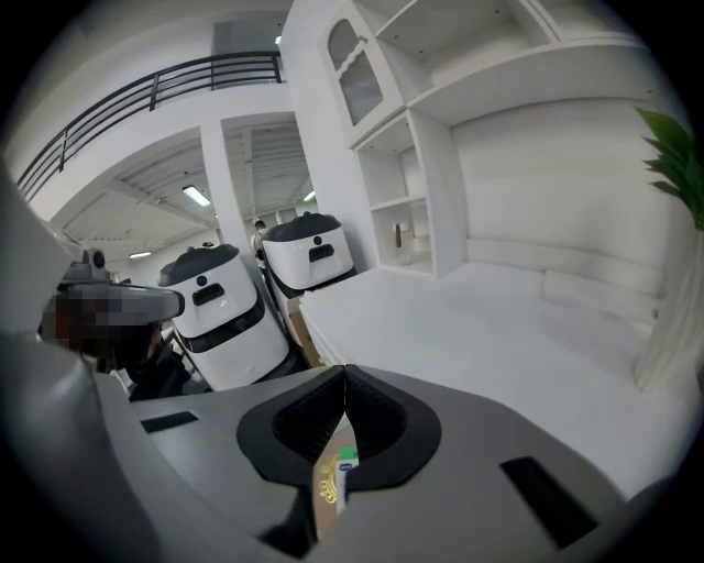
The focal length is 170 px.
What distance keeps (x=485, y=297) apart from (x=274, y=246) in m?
0.999

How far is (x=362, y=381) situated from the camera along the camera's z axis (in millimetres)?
87

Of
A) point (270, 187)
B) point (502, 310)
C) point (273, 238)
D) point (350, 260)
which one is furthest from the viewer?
point (270, 187)

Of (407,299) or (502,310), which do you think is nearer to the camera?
(502,310)

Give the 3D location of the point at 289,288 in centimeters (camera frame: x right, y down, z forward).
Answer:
(-35.7, 3.6, 95.7)

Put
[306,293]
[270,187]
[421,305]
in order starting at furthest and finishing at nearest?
[270,187], [306,293], [421,305]

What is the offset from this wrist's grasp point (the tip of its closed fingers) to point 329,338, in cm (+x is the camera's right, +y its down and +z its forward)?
(-3.7, 6.7, 24.1)

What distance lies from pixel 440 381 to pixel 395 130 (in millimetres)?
662

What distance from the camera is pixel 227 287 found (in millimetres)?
762

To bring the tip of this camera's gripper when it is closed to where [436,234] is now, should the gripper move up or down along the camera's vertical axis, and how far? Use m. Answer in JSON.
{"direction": "up", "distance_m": 0.189}

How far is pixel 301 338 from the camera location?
0.739m

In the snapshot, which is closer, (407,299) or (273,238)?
(407,299)

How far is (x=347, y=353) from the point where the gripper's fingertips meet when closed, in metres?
0.201

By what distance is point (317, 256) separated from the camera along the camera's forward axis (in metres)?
0.958

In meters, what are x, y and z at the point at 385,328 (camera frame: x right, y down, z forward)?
(0.073, 0.094, 0.330)

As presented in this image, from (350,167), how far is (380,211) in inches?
23.00

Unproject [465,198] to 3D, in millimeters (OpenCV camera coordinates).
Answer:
(422, -307, 498)

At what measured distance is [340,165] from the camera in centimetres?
104.3

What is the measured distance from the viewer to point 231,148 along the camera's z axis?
169.0 cm

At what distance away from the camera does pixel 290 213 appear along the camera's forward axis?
394.2 centimetres

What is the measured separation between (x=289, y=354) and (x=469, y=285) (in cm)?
113.6

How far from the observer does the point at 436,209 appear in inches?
16.40

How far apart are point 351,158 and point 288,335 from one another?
4.398 feet

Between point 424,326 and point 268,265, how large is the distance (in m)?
1.033

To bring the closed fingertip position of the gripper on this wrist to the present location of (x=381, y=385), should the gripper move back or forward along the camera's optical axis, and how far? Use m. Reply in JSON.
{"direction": "back", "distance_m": 0.025}

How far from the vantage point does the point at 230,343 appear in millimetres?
765

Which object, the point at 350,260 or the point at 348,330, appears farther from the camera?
the point at 350,260
